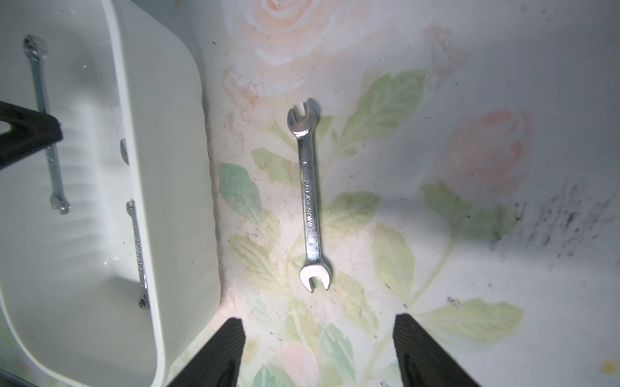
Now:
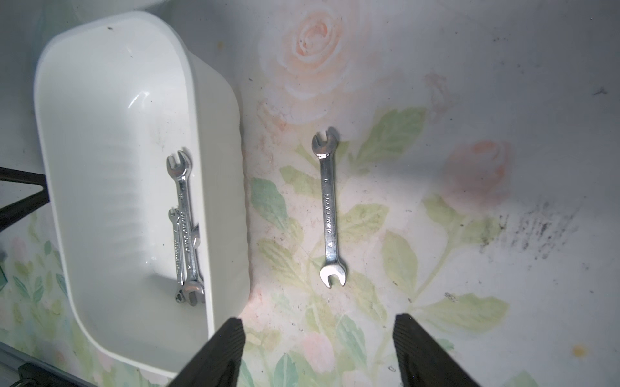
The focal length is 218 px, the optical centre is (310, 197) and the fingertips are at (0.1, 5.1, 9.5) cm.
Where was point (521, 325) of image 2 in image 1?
[538, 335]
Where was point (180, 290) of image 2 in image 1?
[144, 294]
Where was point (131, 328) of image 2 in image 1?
[81, 341]
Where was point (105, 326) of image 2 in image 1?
[48, 339]
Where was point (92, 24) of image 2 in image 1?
out of view
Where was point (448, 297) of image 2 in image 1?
[451, 302]
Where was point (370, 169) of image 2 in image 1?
[358, 150]
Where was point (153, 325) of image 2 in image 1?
[108, 337]
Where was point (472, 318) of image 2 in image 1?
[480, 327]
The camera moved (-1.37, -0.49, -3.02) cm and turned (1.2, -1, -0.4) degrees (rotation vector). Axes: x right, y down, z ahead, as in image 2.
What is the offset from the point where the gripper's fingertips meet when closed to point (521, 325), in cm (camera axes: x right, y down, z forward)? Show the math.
Match in image 1: (538, 335)
Lens distortion: small
Without the rotation = (538, 335) rotated by (-1.2, 1, 0.4) degrees = (548, 346)
Shift in x = 548 - 521 = 27 px
Pixels from centre = 548 - 310 = 238 px
Depth = (focal length * move right - pixels from centre * move ahead) / shift = (218 * (-1.37) - 238 * (-3.02)) / 27 = (-298.66 - (-718.76)) / 27 = 420.1 / 27 = 15.6 cm
Right of the camera ≈ 15.2 cm
Down from the camera ≈ 8.6 cm
From the fingertips = (right, down, depth) - fingertips = (15.2, 8.6, 15.6) - (0.1, 5.1, 9.5) = (15.1, 3.5, 6.1) cm
If I closed now, would that point be between the fingertips? no
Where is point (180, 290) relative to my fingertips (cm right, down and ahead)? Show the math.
Match in image 1: (144, 294)
Lens distortion: small
Without the rotation = (144, 294) rotated by (-1.2, 1, 0.4) degrees = (148, 297)
Shift in x = 148 - 180 = -32 px
Pixels from centre = 148 - 310 = -162 px
Depth = (focal length * move right - pixels from centre * move ahead) / shift = (218 * (-1.37) - (-162) * (-3.02)) / (-32) = (-298.66 - 489.24) / (-32) = -787.9 / (-32) = 24.6 cm
Right of the camera ≈ -14.8 cm
Down from the camera ≈ 9.8 cm
From the fingertips = (right, down, depth) - fingertips = (-14.8, 9.8, 24.6) - (0.1, 5.1, 9.5) = (-14.9, 4.7, 15.1) cm
If I closed now, would that point be between the fingertips? no
